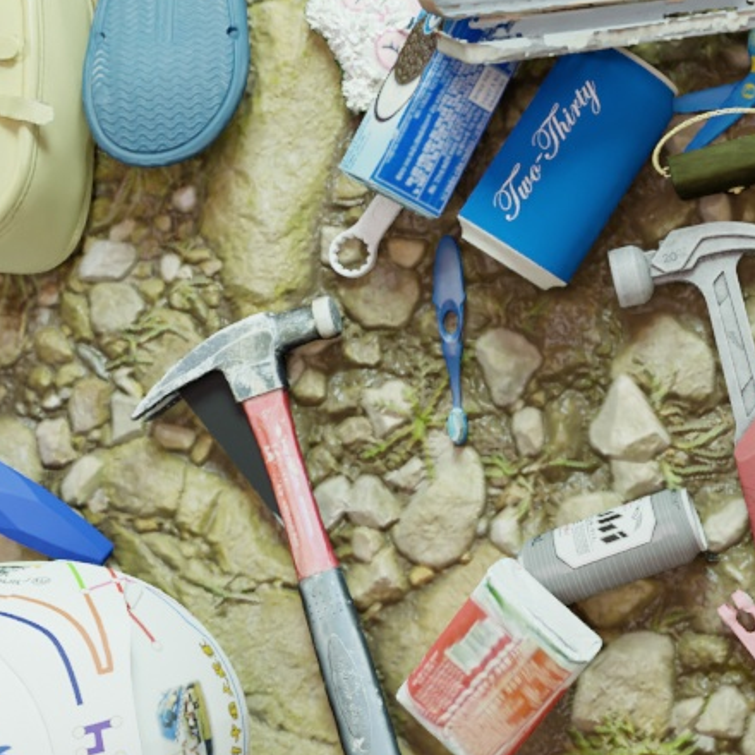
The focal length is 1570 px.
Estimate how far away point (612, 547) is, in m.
0.91
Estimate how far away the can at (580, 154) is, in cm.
96.2
